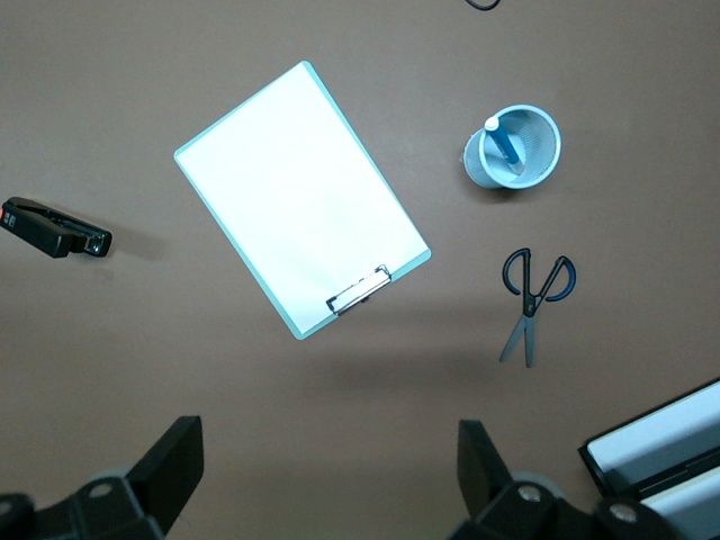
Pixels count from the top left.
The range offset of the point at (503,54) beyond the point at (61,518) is 17.9 inches.
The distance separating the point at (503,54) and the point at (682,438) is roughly 22.0 inches.
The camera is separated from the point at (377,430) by 24.4 inches.
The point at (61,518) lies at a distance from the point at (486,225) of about 21.6 inches.
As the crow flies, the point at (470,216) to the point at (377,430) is 12.8 inches.
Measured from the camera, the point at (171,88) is 22.8 inches away.
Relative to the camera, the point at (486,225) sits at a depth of 22.9 inches.
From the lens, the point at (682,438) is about 22.7 inches away.
